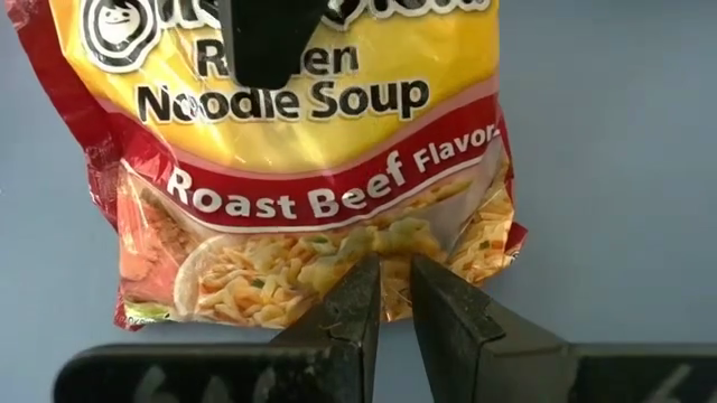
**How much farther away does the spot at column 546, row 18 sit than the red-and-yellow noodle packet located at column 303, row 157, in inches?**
2.5 inches

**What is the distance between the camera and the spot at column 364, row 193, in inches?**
3.8 inches

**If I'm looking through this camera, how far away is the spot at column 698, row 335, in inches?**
4.1 inches

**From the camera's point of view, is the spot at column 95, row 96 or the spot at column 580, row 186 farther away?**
the spot at column 580, row 186

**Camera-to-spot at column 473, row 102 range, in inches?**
3.6 inches

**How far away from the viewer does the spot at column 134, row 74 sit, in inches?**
3.4 inches

